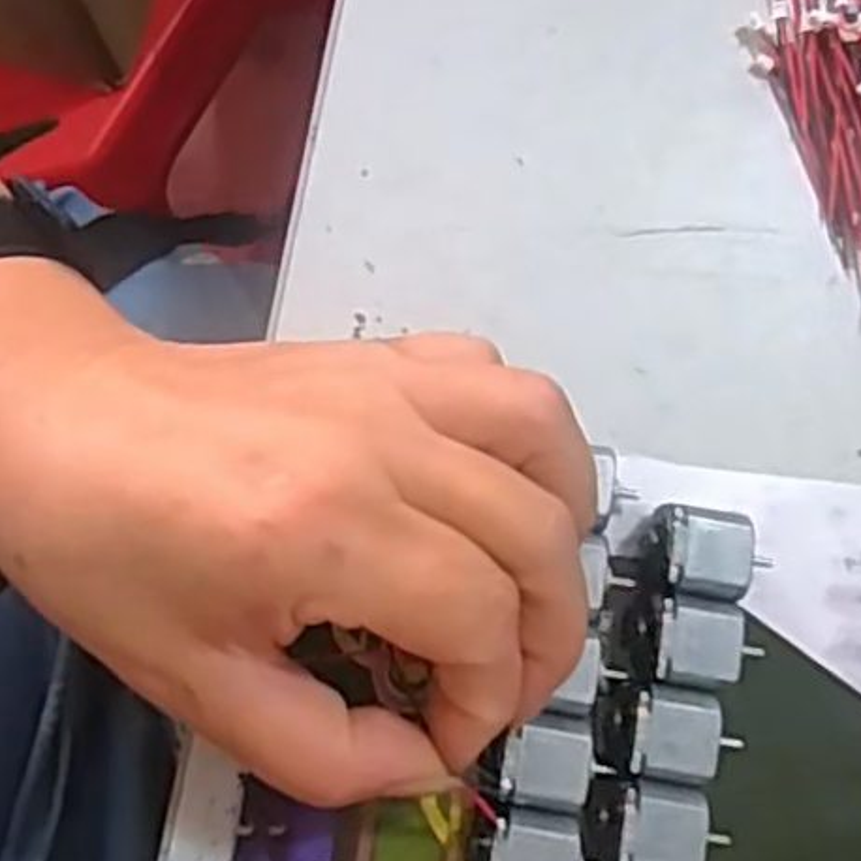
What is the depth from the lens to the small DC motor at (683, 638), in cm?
25.8
